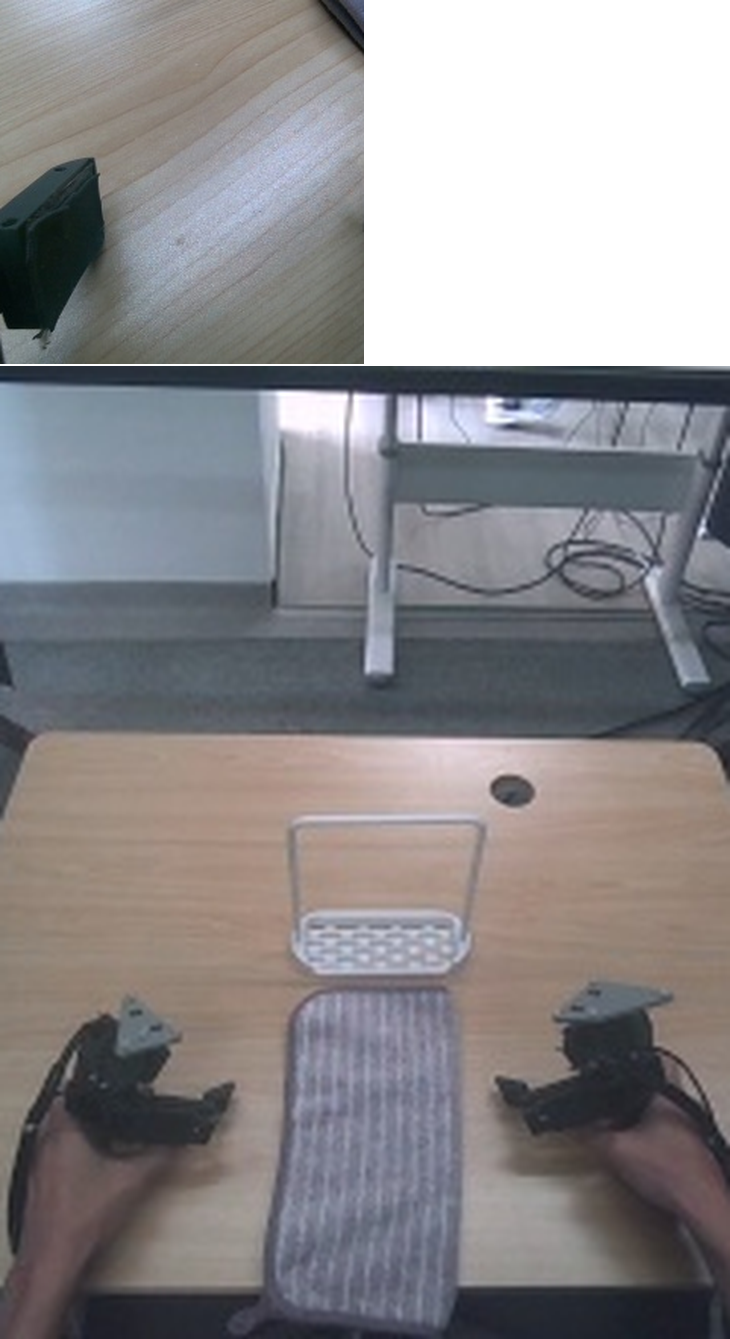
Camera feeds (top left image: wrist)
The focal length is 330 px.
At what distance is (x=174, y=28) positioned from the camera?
0.462 feet

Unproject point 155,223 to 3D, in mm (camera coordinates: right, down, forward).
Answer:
(-8, 13, 105)

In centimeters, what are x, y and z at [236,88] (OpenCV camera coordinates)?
(2.1, -3.6, 12.5)

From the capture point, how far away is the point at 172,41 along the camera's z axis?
5.41 inches

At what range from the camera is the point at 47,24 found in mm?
145

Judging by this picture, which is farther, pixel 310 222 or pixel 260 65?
pixel 260 65

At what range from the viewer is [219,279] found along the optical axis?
96 mm

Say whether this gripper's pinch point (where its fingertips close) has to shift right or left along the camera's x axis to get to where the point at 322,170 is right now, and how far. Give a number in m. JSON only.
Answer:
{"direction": "right", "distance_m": 0.033}

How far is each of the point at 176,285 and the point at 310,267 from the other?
40 millimetres

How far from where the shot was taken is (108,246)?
10.3 centimetres

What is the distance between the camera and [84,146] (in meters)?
0.119

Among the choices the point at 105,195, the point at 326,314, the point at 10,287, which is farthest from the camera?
the point at 105,195

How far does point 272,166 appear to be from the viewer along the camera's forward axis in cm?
11.1

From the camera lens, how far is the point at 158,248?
0.334 feet

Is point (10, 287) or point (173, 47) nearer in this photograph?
point (10, 287)

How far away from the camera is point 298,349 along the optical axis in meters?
0.087

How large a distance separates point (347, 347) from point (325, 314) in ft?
0.033

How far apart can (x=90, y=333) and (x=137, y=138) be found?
63 millimetres

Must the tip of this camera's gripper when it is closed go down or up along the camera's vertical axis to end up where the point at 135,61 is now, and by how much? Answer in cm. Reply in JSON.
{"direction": "up", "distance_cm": 4.4}

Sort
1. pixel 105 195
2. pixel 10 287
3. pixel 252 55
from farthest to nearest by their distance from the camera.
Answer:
pixel 252 55, pixel 105 195, pixel 10 287

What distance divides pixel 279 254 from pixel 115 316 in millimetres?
51

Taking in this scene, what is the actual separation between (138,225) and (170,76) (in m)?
0.061

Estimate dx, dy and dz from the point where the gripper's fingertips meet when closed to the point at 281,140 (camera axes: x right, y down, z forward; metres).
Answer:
(0.020, -0.010, 0.008)

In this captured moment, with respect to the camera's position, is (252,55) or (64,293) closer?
(64,293)

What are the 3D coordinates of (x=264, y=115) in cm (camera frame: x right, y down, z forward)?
(3.1, -2.4, 11.9)

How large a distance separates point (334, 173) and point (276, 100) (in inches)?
1.38

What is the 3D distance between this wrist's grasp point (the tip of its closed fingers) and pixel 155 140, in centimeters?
2.9
